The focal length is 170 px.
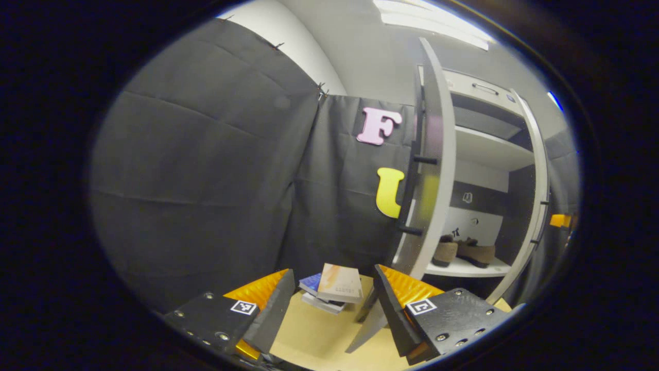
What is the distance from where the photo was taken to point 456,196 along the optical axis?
544 millimetres

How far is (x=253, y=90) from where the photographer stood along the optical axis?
0.570 meters

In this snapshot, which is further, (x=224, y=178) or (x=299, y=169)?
(x=299, y=169)

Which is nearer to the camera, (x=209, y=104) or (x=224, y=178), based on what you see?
(x=209, y=104)

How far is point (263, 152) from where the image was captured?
2.431 feet

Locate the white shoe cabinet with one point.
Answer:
[489, 150]

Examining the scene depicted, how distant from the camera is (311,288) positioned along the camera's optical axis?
58.6 cm

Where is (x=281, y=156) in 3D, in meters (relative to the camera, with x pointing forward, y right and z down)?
(0.877, -0.278, -0.201)

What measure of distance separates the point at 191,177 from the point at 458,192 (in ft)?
3.393

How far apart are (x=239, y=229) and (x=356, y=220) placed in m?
0.635

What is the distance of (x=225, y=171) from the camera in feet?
1.851

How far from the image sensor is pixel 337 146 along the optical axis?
102.9 centimetres

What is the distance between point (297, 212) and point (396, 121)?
93.8cm

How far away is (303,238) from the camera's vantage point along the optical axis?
986 mm

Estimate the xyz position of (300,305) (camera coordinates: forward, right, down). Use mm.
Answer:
(565, -139, 613)

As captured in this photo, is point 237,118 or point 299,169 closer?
point 237,118

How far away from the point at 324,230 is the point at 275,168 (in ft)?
1.632

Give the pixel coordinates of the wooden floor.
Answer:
(314, 334)

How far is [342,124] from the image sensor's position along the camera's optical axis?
104.9 cm
